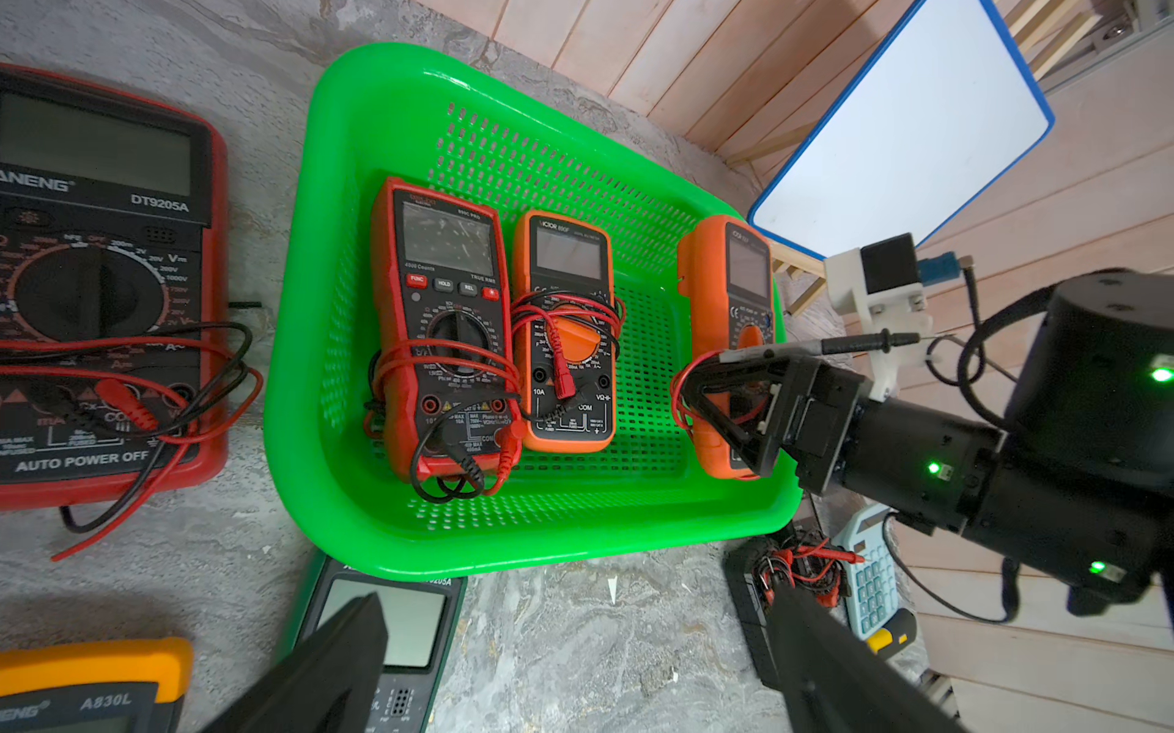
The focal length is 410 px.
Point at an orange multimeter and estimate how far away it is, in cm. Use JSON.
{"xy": [560, 273], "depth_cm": 30.7}
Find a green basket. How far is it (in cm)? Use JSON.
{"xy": [409, 115], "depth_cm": 23.7}
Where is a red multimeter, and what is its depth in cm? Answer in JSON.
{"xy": [438, 250], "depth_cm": 24.8}
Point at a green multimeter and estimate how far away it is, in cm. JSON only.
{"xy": [422, 606], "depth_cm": 23.2}
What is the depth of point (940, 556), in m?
0.609
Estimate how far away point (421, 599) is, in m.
0.232
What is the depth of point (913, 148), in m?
0.398
